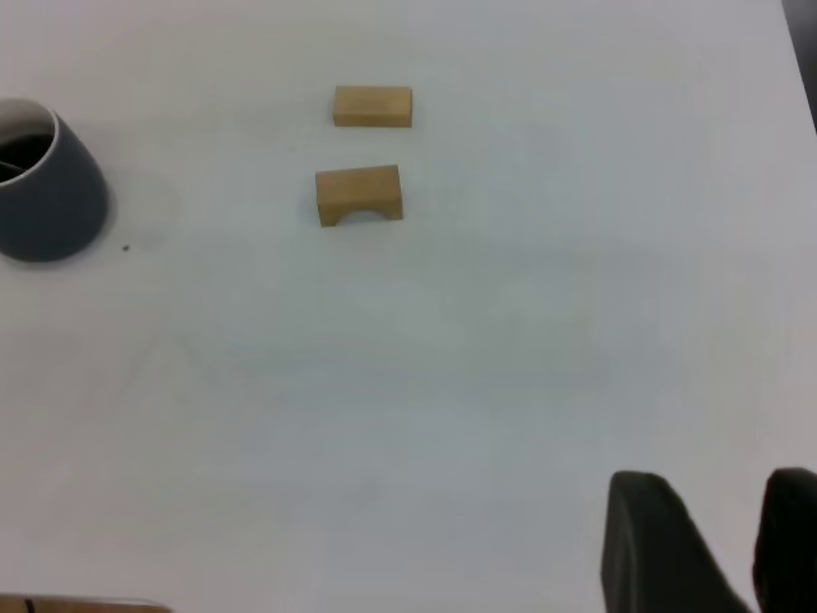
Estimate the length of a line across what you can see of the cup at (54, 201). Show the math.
True size ≈ 10.8 cm
Endpoints: (54, 111), (54, 261)
Size in pixels = 261 − 111 = 150 px
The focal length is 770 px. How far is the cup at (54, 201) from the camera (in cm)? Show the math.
Depth = focal length × true size / size in pixels = 770 × 10.8 / 150 = 55.4 cm
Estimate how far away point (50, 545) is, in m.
0.468
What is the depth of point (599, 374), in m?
0.519
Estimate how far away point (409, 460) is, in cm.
49.2
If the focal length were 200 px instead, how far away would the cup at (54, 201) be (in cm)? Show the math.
Depth = focal length × true size / size in pixels = 200 × 10.8 / 150 = 14.4 cm
